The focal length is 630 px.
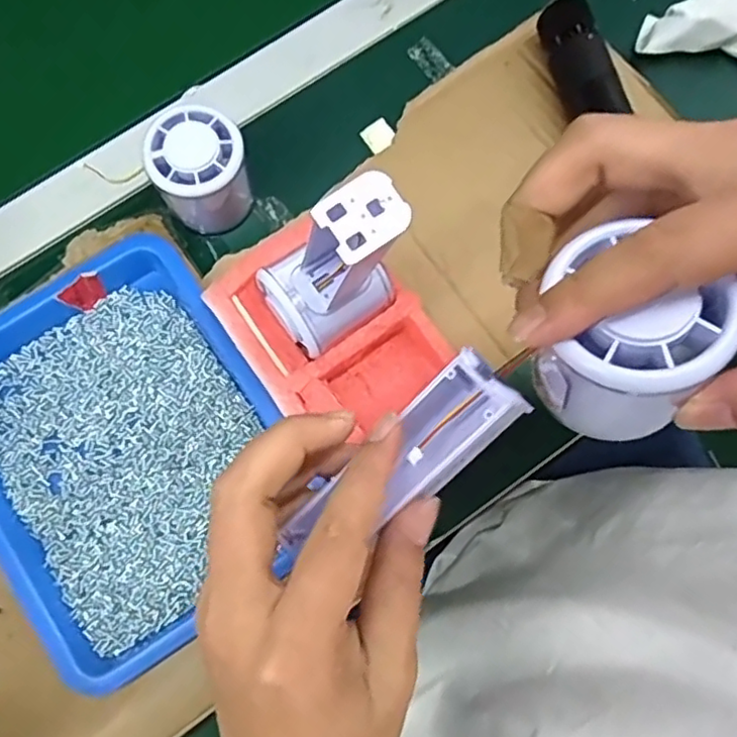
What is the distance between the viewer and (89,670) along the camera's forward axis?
33.5cm

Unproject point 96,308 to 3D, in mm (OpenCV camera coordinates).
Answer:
(-171, -38, 396)

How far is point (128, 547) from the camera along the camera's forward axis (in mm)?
359

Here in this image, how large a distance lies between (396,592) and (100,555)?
218 mm

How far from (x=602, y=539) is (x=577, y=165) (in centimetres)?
27.7

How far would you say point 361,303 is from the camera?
0.341 m

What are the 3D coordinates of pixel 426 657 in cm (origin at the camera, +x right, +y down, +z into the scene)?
(4.0, 20.0, 43.1)

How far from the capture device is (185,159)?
14.46 inches

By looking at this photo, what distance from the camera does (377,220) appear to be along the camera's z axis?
0.242 meters

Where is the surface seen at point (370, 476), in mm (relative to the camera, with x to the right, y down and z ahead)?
(0, 35, 206)

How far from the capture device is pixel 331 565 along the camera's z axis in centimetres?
19.4

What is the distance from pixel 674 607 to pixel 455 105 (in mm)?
332

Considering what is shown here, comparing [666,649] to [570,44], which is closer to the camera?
[666,649]

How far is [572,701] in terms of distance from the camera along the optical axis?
0.283 m

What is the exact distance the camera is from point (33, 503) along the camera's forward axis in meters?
0.366

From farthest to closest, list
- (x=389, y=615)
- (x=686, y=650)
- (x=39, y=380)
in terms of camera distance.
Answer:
(x=39, y=380) → (x=686, y=650) → (x=389, y=615)

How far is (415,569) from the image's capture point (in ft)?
0.728

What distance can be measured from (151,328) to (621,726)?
1.059ft

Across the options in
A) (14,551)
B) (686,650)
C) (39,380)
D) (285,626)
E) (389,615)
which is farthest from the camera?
(39,380)

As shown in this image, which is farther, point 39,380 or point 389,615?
point 39,380

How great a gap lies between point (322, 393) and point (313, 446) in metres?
0.140

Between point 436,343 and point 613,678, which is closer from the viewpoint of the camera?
point 613,678

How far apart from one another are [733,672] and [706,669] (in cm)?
1.1
